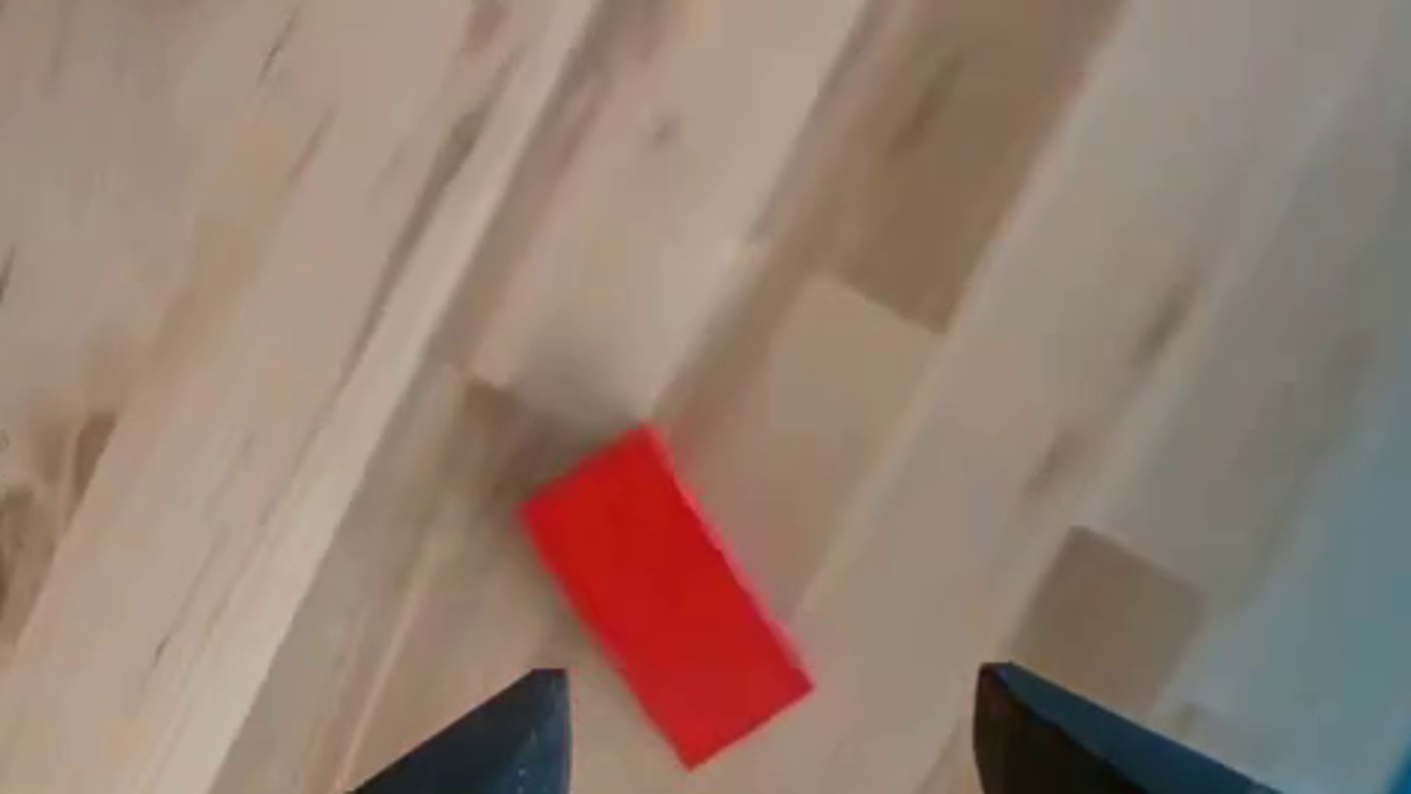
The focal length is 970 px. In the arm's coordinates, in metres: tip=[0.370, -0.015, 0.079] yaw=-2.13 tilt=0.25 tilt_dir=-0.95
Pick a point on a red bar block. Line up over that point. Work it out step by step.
Red bar block: at (624, 538)
Where the gripper would land: (705, 586)
Gap right in the picture ≈ -0.015 m
Gap up in the picture ≈ 0.009 m
Picture right, in the arm's axes = (cos(yaw), sin(yaw)) = (cos(-2.13), sin(-2.13)) = (-0.531, -0.848)
Picture up, in the arm's axes = (-sin(yaw), cos(yaw)) = (0.848, -0.531)
Move = gap right * picture right + gap up * picture up = -0.015 * (-0.531, -0.848) + 0.009 * (0.848, -0.531) = (0.016, 0.008) m
New position = tip + move = (0.370, -0.015) + (0.016, 0.008) = (0.386, -0.007) m
Distance to move = sqrt(0.016^2 + 0.008^2) = 0.018 m
Already lined up (within 0.02 m)? 0.018 < 0.02, so yes
